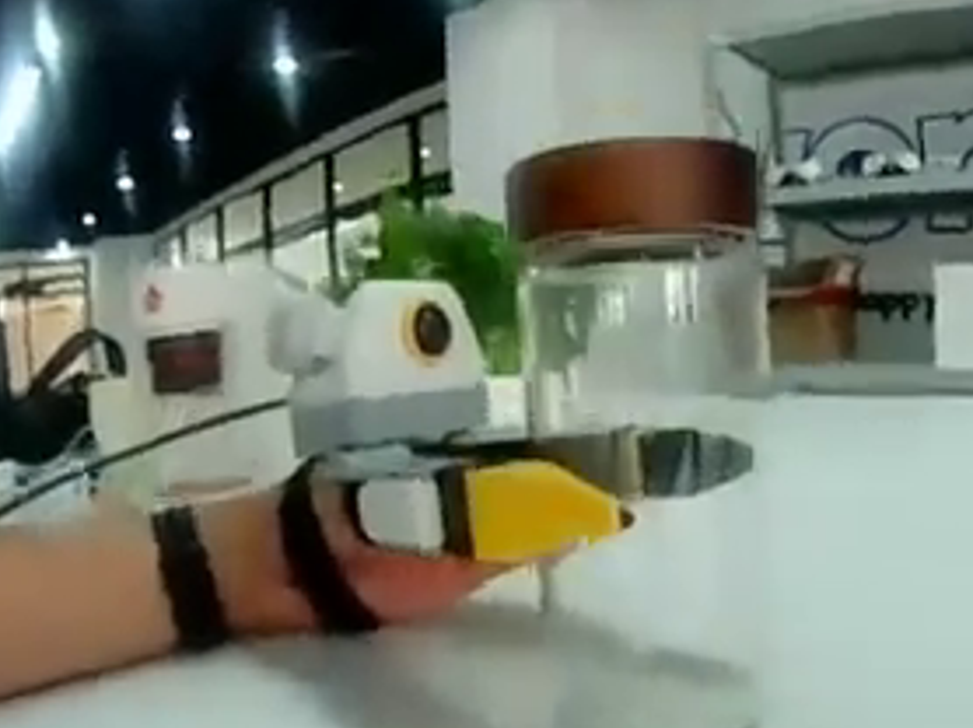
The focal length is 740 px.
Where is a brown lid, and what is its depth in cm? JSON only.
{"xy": [666, 187], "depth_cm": 18.4}
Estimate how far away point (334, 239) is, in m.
5.291
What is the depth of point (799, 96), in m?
2.539
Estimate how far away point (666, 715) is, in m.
0.209
